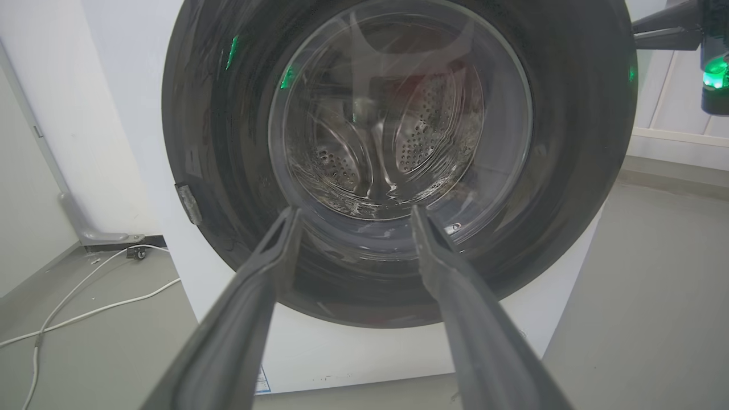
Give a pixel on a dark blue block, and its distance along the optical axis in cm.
Dark blue block not visible.
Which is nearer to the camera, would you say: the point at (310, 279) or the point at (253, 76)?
point at (253, 76)
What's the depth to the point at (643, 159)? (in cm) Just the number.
133.7
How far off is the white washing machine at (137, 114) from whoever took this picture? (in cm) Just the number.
29.0
